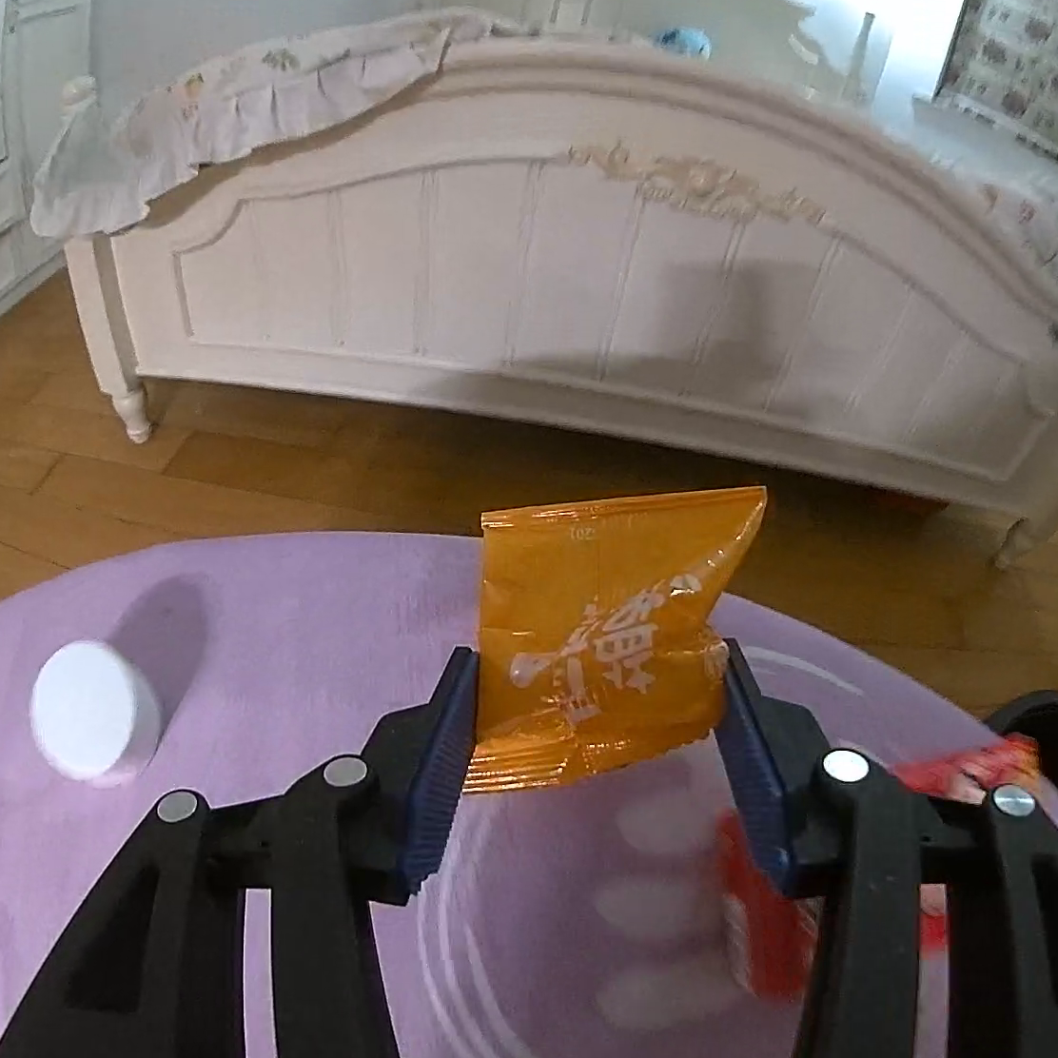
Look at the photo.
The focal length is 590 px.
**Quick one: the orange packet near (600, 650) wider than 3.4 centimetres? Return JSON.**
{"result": true}

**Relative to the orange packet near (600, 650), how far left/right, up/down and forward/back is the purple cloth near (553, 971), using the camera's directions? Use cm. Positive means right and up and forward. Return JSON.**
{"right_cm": -1.1, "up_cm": -8.0, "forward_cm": -0.3}

